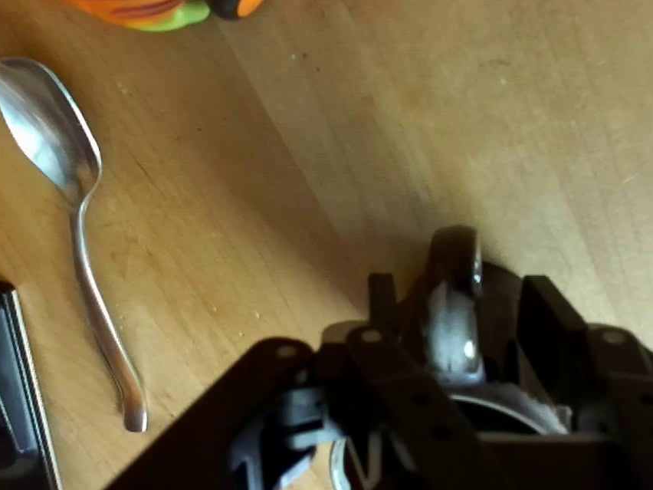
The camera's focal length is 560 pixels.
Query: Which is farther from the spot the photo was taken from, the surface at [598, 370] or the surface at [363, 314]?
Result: the surface at [363, 314]
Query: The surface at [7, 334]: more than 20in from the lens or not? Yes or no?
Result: no
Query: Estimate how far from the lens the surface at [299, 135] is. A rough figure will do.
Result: 9in
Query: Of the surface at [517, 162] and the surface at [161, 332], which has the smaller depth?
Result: the surface at [517, 162]
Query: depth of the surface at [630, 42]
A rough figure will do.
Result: 7in
